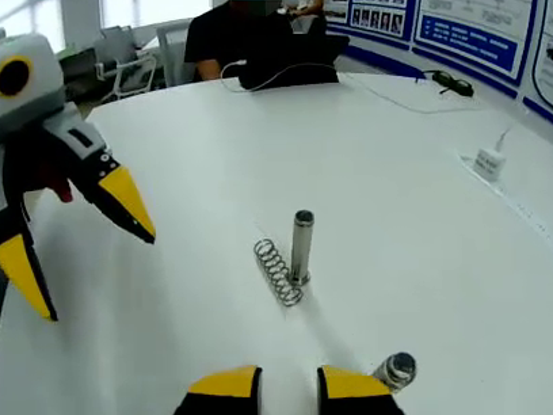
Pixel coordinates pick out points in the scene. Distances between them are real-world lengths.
point-to-point distance the point at 408,145–the point at 492,45 = 2.11 meters.
the point at 273,228 z-depth = 0.24 meters.
spatial distance the point at 468,49 to the point at 228,286 = 2.54 meters.
depth reading for the point at 430,56 = 2.09 meters.
depth at the point at 408,145 = 0.37 meters.
